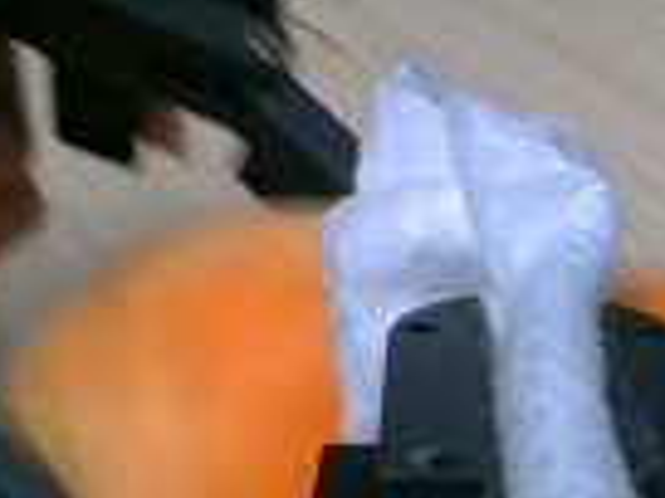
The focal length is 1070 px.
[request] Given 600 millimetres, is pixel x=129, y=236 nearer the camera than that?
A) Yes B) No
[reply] A
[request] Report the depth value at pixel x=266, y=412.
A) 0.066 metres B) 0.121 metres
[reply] B
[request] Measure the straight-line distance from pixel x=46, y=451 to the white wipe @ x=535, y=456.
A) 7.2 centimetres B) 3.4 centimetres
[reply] A
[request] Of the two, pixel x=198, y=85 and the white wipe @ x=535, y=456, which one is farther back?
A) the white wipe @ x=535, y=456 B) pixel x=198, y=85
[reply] B
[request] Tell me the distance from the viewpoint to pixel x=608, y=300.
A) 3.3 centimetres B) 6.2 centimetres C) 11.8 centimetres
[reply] C
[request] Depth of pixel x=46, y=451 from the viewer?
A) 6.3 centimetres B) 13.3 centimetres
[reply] B
